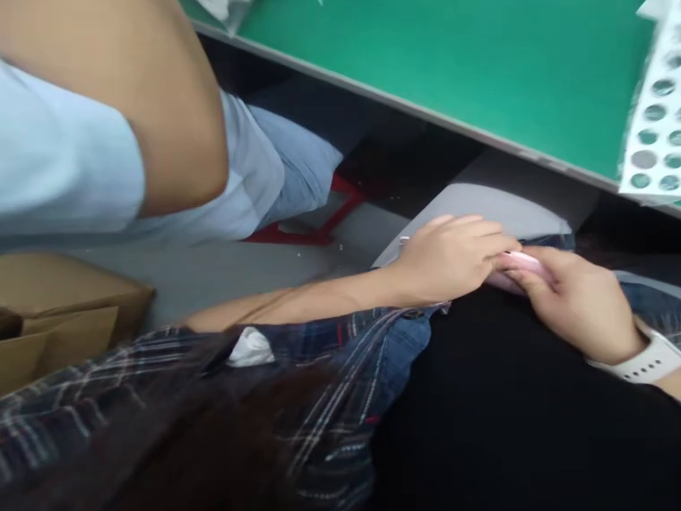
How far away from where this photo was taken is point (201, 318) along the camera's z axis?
0.956ft

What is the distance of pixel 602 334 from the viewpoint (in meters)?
0.175

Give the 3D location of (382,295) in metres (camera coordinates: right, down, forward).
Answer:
(0.036, 0.043, 0.230)

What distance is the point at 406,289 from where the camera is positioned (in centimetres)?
22.1

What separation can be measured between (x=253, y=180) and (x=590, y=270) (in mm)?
393

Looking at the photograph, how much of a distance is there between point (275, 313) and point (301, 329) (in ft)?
0.249

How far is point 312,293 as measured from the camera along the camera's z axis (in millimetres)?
274

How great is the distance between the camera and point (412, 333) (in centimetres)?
15.3

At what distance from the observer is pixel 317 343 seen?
0.174 metres

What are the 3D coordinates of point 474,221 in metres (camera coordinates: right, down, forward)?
(0.118, -0.039, 0.227)

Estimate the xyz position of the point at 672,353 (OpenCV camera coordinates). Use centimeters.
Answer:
(23.1, 9.3, 15.3)

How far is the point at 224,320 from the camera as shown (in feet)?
0.916

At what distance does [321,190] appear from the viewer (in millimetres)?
462

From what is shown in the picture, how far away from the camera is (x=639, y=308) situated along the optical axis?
293 mm
